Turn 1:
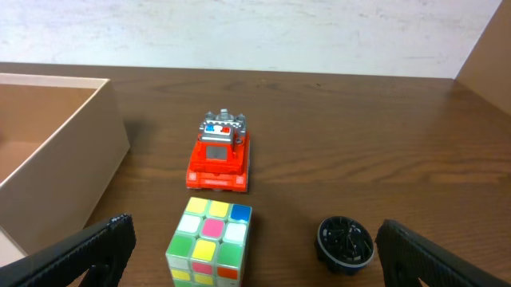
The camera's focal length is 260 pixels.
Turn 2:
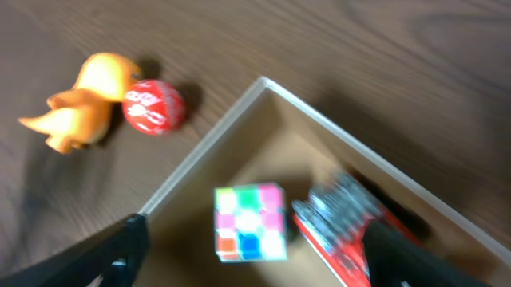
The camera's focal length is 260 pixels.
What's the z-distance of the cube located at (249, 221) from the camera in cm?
Depth: 21.1 cm.
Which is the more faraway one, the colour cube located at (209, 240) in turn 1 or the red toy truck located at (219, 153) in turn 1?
The red toy truck lies farther out.
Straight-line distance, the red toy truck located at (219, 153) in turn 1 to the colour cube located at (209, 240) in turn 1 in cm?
roughly 10.7 cm
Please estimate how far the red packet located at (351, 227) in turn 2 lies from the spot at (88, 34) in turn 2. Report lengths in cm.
Approximately 47.3 cm.
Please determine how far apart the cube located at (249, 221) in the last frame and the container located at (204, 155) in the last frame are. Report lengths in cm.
Close to 6.5 cm.
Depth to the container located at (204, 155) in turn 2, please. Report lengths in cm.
I'd say 20.5 cm.
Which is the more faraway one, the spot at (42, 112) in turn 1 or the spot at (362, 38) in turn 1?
The spot at (362, 38) in turn 1, it's more distant.
